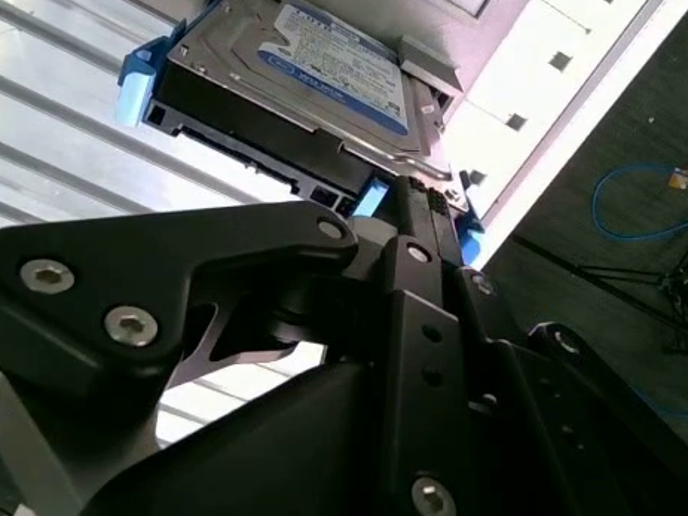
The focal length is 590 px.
Operator: what's the real distance the point at (x=421, y=421) to the disk at pixel (x=312, y=70)
Answer in a sentence.
Robot: I'd say 15.9 cm.
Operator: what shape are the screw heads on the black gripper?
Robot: round
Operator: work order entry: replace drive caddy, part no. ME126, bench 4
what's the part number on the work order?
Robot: ME126
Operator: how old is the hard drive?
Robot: can't tell from the photo
Operator: Estimate the camera's range to the disk at pixel (x=312, y=70). Tell me briefly.
Robot: Depth: 20.7 cm.
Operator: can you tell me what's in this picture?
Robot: a black robotic gripper reaches toward a hard drive with blue plastic parts at its sides, above a ridged light-colored surface, with a dark floor off to the right.
